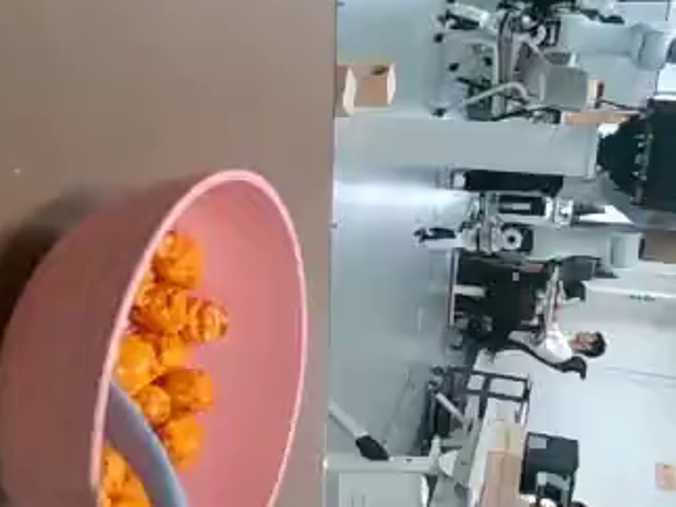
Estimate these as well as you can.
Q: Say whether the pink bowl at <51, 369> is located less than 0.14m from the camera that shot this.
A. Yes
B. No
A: B
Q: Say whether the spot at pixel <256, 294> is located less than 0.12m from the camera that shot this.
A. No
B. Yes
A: A
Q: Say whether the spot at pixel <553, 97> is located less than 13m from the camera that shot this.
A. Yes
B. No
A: A
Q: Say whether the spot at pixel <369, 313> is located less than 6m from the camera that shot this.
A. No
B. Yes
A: B
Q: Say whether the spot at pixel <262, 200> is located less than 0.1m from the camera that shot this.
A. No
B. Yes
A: A
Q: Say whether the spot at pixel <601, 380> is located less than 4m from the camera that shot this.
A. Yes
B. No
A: B
